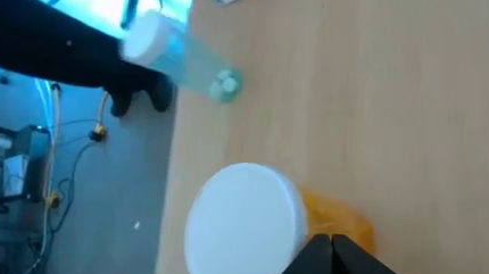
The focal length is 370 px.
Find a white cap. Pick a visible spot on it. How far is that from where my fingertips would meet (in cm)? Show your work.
Where the fingertips would meet: pixel (330, 253), depth ~ 11.0 cm
White cap: pixel (146, 42), depth ~ 18.3 cm
Forward = object depth - fingertip depth = 18.3 - 11.0 = 7.3 cm
Right of the fingertips ~ -8.5 cm
Down from the fingertips ~ -9.2 cm
Distance = sqrt(forward**2 + right**2 + down**2) = sqrt(7.3**2 + (-8.5)**2 + (-9.2)**2) = 14.5 cm
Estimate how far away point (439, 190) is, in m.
0.146
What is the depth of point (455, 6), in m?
0.155
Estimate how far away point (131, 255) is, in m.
1.922
